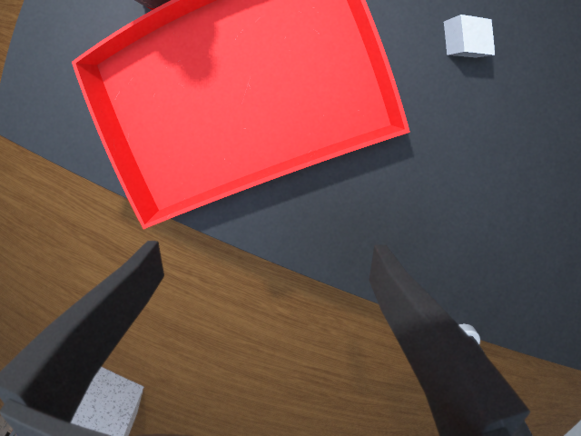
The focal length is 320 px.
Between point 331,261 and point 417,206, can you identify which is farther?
point 331,261

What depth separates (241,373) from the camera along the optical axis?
1407 millimetres

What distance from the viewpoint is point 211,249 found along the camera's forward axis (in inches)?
45.53

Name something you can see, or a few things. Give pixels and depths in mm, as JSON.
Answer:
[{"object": "cube", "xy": [469, 36], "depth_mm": 262}, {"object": "tray", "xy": [235, 96], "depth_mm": 324}]

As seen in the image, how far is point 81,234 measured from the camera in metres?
1.13

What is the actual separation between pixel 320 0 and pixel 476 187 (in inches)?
11.67

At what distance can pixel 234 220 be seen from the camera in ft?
1.25

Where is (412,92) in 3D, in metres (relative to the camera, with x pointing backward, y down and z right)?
(-0.325, -0.143, 0.140)

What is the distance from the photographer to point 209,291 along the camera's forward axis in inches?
48.24

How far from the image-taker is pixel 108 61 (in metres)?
0.30

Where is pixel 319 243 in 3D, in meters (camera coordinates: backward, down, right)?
(-0.392, 0.032, 0.035)

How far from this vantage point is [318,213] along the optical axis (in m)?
0.38

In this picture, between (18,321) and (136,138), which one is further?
(18,321)

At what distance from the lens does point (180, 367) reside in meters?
1.40

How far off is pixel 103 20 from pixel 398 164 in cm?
39.8

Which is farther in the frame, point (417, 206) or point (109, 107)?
point (417, 206)

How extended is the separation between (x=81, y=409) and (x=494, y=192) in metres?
1.81

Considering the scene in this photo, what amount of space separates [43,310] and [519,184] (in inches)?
77.55
